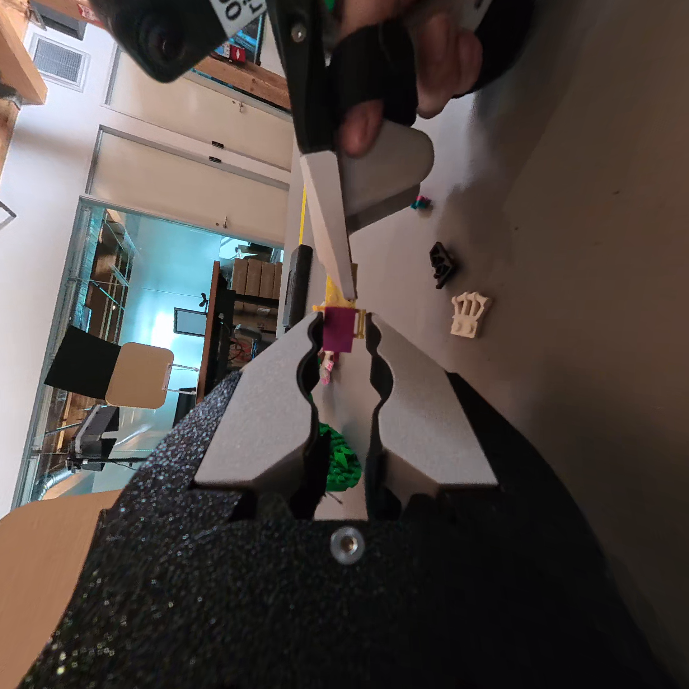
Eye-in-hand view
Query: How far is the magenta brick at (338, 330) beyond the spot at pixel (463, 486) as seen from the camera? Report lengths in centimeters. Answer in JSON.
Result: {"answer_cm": 8.5}
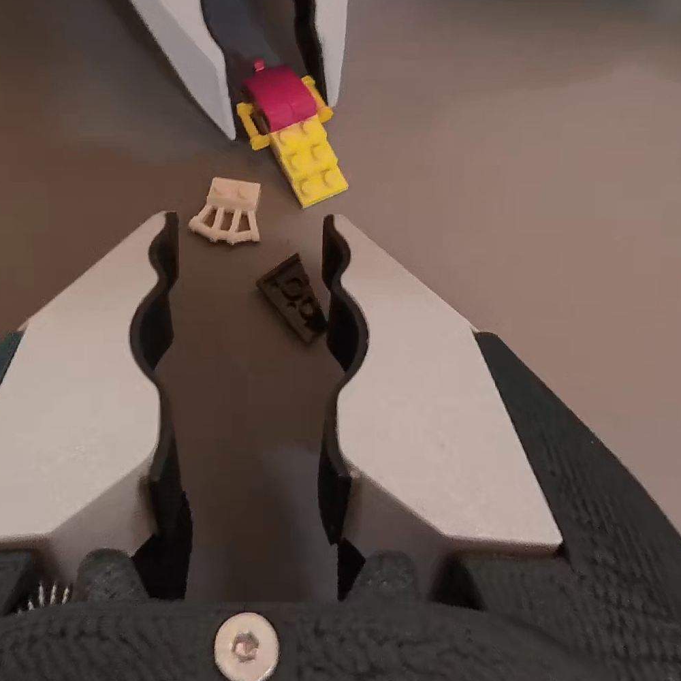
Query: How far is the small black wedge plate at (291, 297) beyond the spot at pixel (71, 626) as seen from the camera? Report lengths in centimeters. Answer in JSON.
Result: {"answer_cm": 10.7}
